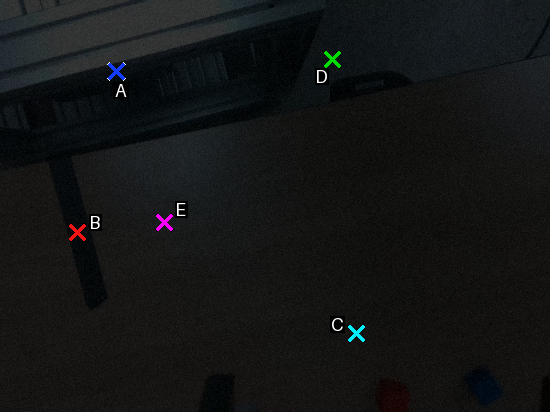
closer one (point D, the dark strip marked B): the dark strip marked B
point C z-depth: 55.5 cm
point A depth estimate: 49.7 cm
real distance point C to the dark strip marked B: 30.8 cm
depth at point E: 53.9 cm
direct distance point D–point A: 80.9 cm
